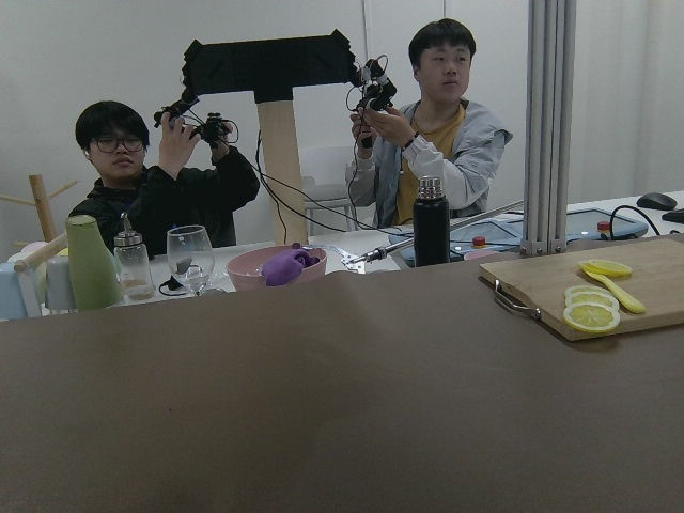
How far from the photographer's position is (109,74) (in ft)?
7.69

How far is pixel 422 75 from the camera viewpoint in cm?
152.2

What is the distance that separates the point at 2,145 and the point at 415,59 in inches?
78.94

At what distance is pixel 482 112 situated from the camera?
1.60m

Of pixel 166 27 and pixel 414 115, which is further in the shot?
pixel 166 27

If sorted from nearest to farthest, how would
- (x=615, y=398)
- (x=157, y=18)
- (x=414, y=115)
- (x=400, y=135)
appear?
(x=615, y=398)
(x=400, y=135)
(x=414, y=115)
(x=157, y=18)

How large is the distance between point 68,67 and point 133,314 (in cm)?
208.0

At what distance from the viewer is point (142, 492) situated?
1.267 feet

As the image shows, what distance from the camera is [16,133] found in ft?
7.67

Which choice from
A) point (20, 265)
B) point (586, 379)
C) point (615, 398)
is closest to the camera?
point (615, 398)

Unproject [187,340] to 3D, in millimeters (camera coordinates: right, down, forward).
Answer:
(-199, 104, 638)

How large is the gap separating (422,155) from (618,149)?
1704 mm

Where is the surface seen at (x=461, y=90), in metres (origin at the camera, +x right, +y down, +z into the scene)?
(0.360, -0.514, 1.511)

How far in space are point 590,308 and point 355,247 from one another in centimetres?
80.9

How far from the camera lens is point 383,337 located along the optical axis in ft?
1.97

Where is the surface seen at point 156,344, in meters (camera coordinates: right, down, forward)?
(-0.238, 0.109, 0.635)

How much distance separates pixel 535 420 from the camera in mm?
427

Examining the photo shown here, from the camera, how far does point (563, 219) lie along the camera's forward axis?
0.81 m

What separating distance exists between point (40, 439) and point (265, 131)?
3.226ft

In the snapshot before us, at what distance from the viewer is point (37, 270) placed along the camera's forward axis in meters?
0.85

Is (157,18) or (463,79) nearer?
(463,79)

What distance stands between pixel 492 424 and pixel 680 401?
16.9cm

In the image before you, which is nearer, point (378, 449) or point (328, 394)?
point (378, 449)
